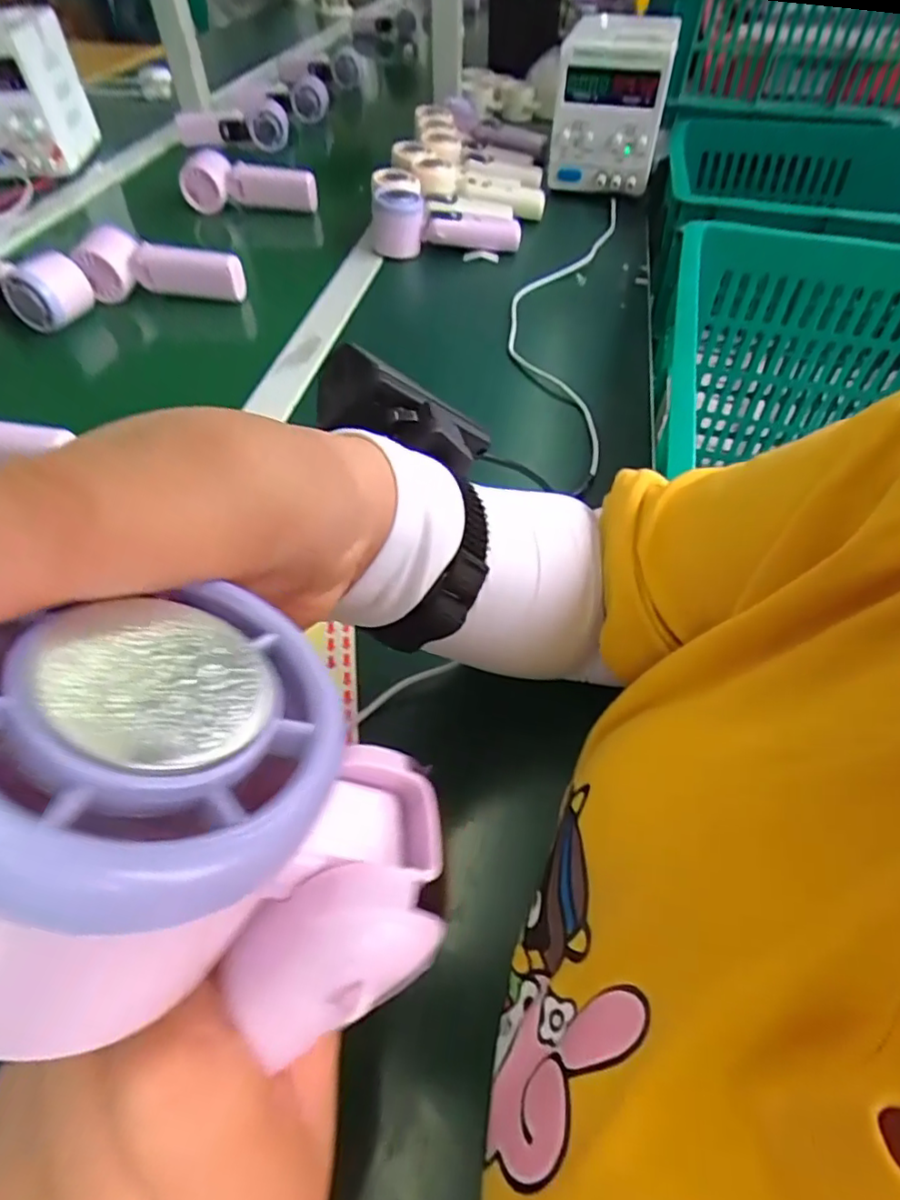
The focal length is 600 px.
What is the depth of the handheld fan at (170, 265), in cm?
62.4
